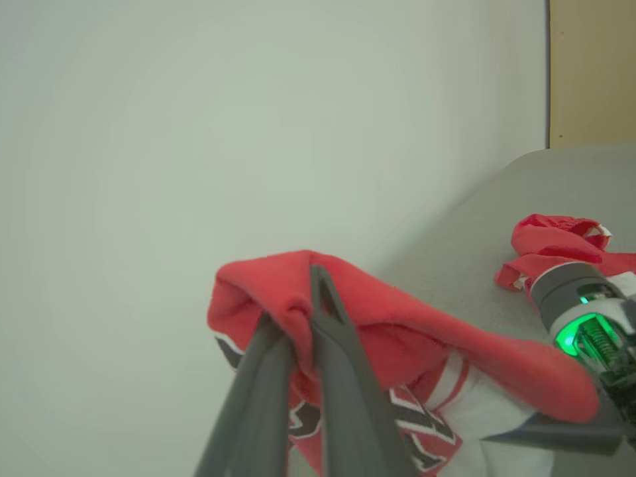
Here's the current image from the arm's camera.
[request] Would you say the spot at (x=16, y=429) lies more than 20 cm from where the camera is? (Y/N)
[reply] Y
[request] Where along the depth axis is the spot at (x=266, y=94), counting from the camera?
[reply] Approximately 54.9 cm
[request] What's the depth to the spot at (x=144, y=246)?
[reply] Approximately 45.9 cm
